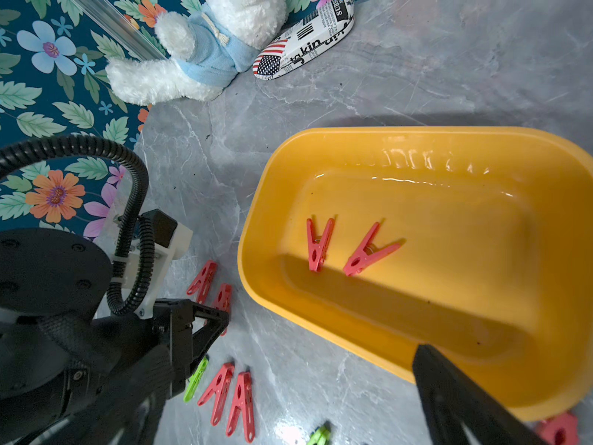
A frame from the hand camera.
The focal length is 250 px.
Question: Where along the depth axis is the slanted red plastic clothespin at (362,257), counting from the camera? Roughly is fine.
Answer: 24 centimetres

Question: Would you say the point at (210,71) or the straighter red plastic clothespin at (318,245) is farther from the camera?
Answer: The point at (210,71)

